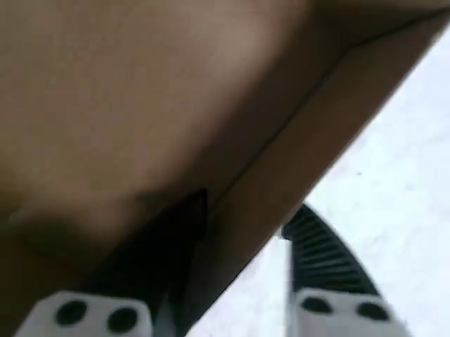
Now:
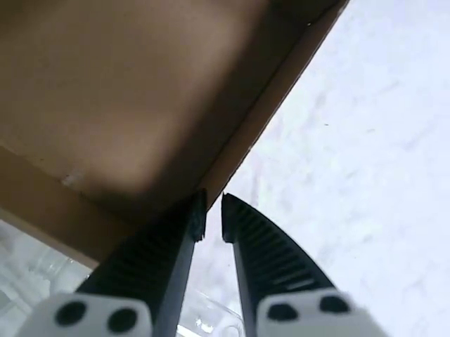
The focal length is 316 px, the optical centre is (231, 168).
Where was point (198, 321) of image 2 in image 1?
out of view
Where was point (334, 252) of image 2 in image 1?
hidden
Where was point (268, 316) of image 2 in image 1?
on the gripper
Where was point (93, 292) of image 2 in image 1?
on the gripper
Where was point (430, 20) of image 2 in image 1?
out of view
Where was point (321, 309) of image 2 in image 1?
on the gripper
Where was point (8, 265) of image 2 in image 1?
out of view
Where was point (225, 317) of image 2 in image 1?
out of view
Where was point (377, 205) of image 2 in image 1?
[404, 274]
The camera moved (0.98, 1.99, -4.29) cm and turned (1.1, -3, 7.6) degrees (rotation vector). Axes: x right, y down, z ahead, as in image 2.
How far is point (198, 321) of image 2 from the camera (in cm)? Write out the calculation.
Same point in image 1: out of view, so can't triangulate
Depth by eye ≈ 18.7 cm
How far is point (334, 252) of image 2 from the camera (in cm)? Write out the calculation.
Same point in image 1: hidden, so can't triangulate
Depth by eye ≈ 18.9 cm
